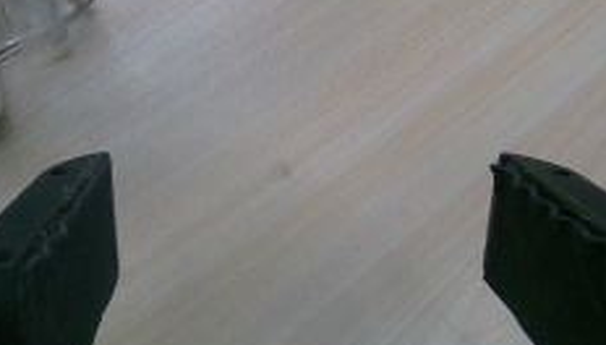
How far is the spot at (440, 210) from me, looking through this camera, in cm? 20.1 cm
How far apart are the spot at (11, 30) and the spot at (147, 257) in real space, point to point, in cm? 8.0 cm
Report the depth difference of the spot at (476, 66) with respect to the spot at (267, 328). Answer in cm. 3.9 cm
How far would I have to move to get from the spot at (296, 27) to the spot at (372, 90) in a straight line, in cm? 3.4 cm
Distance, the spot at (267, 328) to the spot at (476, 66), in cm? 12.1 cm
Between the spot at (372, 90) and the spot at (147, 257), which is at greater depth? The spot at (372, 90)
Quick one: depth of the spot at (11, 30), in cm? 16.1 cm
